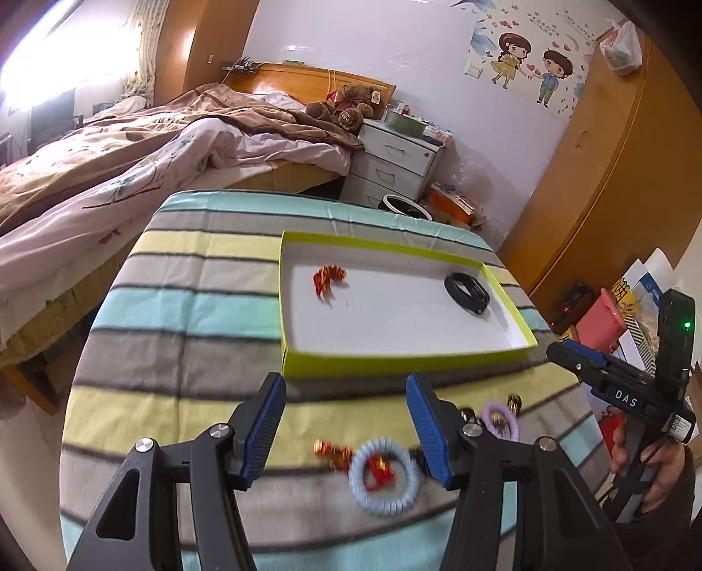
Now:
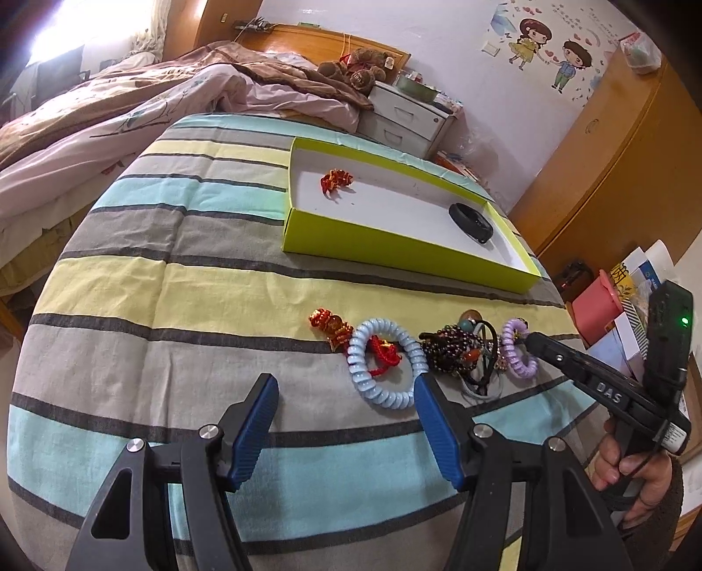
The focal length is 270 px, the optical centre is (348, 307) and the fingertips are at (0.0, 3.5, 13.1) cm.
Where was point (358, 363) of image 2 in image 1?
[358, 485]
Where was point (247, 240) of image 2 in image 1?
[248, 369]
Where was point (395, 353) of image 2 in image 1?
[390, 471]
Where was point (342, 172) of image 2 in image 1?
[334, 268]
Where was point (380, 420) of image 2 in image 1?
[379, 522]
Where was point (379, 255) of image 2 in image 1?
[375, 372]
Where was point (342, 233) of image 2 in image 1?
[338, 364]
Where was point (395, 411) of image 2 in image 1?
[392, 515]
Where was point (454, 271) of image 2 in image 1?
[449, 365]
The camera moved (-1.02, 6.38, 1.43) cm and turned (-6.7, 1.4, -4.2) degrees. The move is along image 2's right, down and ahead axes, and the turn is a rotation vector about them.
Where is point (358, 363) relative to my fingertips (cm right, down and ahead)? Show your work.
Same point in image 1: (358, 485)
Lens distortion: too large to triangulate
Depth ≈ 13.7 cm
Right of the camera = (x − centre x) × depth ÷ focal length = (358 − 348) × 13.7 ÷ 270 = 0.5 cm
Down from the camera = (y − centre y) × depth ÷ focal length = (363 − 307) × 13.7 ÷ 270 = 2.8 cm
From the fingertips = (right, down, depth) − fingertips = (0.5, 2.8, 13.7) − (0.0, 3.5, 13.1) = (0.5, -0.7, 0.6) cm
Between the fingers? maybe
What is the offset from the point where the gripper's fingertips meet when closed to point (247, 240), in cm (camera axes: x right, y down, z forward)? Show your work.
Same point in image 1: (248, 369)
Lens distortion: too large to triangulate
Depth ≈ 17.1 cm
Right of the camera ≈ -6.9 cm
Down from the camera ≈ -4.6 cm
From the fingertips = (right, down, depth) − fingertips = (-6.9, -4.6, 17.1) − (0.0, 3.5, 13.1) = (-6.9, -8.1, 4.0) cm
Between the fingers? no
